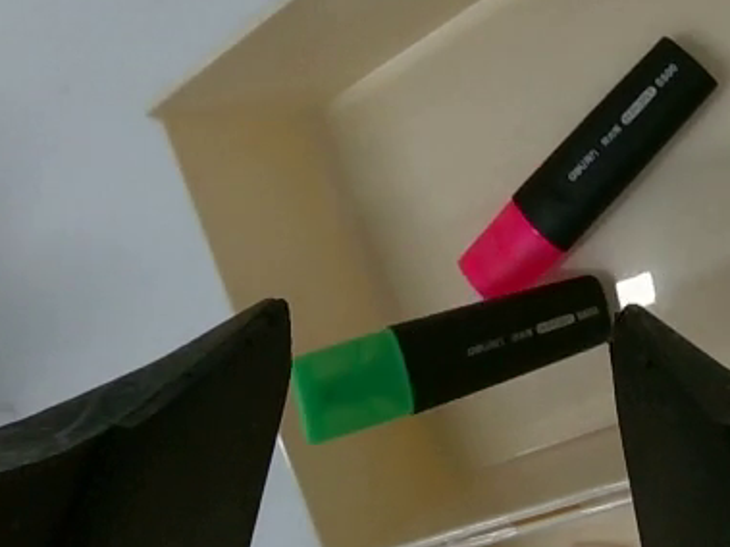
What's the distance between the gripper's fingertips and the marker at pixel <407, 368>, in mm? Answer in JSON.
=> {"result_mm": 73}
